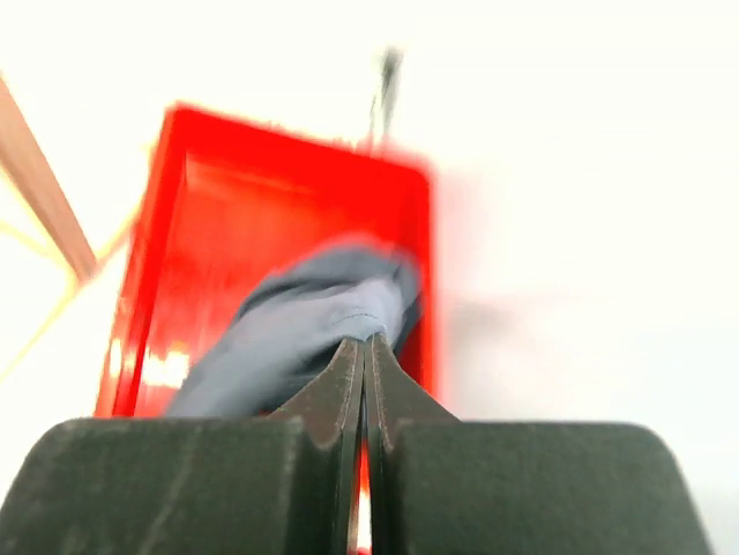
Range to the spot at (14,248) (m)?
0.422 m
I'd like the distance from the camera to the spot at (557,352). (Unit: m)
0.324 m
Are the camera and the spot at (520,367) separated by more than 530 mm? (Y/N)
N
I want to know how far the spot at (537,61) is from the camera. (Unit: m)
0.389 m
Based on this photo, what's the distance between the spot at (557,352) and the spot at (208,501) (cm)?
32.9 cm
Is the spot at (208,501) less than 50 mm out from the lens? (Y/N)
Y
